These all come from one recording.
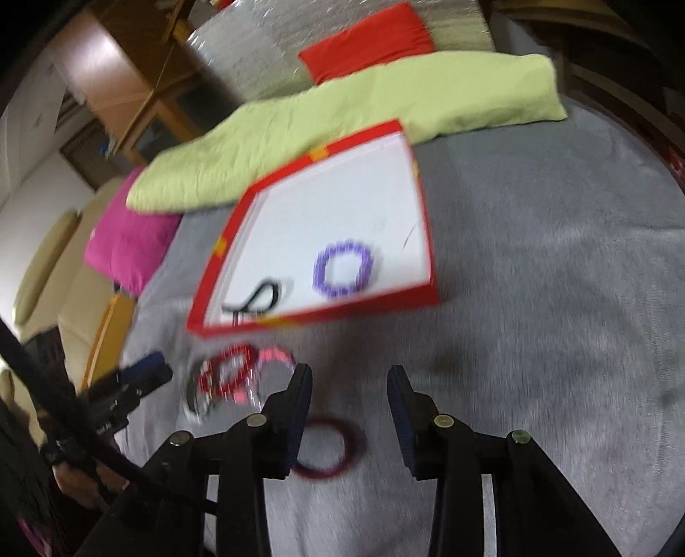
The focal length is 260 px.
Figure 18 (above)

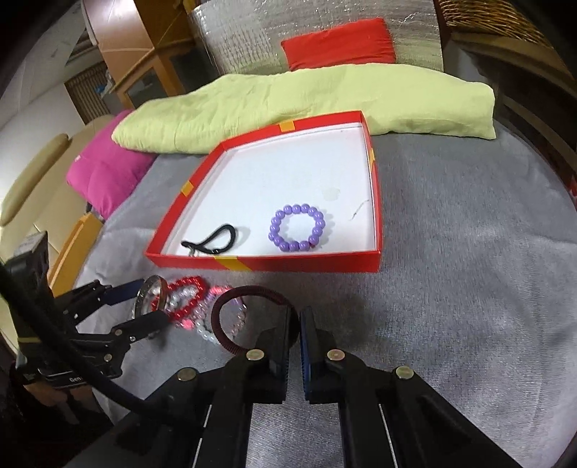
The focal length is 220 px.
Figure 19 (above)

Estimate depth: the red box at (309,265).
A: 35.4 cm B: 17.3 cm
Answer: B
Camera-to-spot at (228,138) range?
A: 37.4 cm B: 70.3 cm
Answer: A
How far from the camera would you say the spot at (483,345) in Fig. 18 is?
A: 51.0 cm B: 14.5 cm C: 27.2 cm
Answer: B
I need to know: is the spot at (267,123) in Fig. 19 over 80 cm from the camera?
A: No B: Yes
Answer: A
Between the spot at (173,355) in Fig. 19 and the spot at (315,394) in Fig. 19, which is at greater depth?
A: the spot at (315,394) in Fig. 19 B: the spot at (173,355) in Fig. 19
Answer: B
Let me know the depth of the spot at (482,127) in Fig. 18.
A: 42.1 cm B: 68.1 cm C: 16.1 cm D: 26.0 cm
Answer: D
